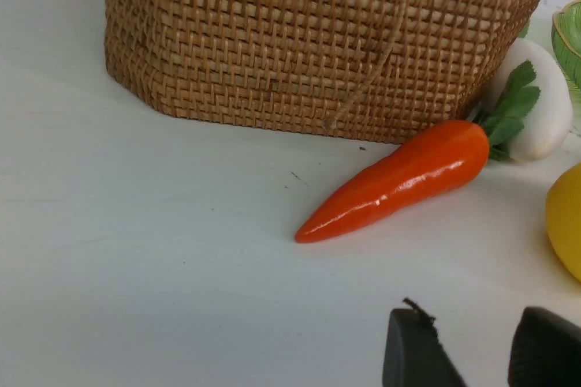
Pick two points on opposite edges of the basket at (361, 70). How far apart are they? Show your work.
True size ≈ 23.9 cm
Edge pixels: (108, 71), (494, 71)
Size in pixels = 494 − 108 = 386 px
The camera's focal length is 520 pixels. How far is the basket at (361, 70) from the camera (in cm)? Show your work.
Depth = focal length × true size / size in pixels = 520 × 23.9 / 386 = 32.2 cm
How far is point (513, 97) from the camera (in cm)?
33.4
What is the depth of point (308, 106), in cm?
31.9
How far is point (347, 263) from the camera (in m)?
0.259
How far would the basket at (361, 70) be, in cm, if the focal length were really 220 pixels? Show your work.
Depth = focal length × true size / size in pixels = 220 × 23.9 / 386 = 13.6 cm
